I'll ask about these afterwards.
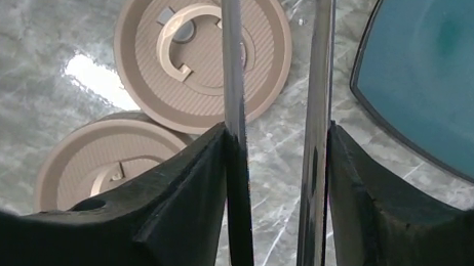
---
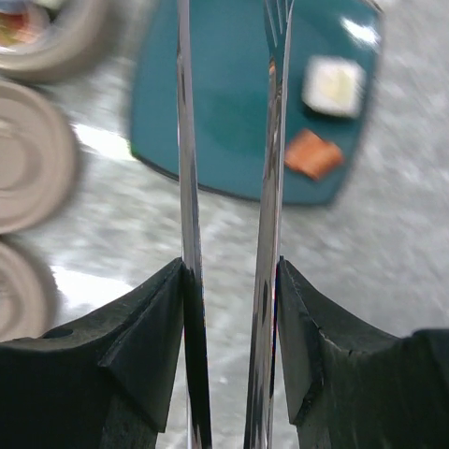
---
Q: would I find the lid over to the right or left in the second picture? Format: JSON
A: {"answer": "left"}
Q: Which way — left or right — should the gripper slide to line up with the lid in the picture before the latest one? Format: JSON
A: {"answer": "left"}
